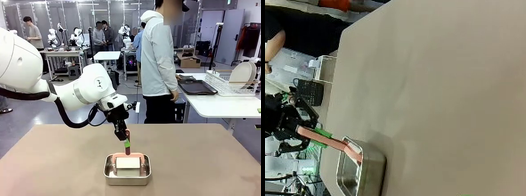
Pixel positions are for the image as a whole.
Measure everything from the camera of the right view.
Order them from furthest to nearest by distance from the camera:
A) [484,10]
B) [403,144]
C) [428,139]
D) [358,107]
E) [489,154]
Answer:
[358,107]
[403,144]
[428,139]
[484,10]
[489,154]

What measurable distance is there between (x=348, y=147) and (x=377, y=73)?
0.21 meters

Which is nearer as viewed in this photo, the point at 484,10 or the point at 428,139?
the point at 484,10

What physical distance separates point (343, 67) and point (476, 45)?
0.74 meters

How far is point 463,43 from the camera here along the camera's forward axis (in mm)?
468

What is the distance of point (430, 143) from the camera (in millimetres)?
510

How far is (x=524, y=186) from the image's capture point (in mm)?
314

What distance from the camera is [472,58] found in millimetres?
444

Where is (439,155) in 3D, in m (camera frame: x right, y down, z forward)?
(0.067, 0.085, 0.477)

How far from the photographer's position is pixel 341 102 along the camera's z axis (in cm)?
108.1

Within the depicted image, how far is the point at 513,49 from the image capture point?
36.7cm

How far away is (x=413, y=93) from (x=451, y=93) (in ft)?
0.41

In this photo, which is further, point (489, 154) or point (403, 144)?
point (403, 144)

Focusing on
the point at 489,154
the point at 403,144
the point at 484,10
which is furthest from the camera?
the point at 403,144

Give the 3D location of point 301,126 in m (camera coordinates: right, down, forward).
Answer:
(-0.198, 0.059, 0.666)

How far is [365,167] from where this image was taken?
61.6cm

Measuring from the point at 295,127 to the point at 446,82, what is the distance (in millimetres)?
349

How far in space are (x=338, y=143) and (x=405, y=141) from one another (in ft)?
0.53

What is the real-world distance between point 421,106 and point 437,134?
0.08m

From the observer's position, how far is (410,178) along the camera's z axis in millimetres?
547

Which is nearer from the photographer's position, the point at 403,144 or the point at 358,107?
the point at 403,144

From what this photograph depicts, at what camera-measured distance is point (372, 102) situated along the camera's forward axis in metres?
0.79

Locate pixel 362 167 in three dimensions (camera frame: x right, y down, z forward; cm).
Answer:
(-6.3, 13.5, 61.4)
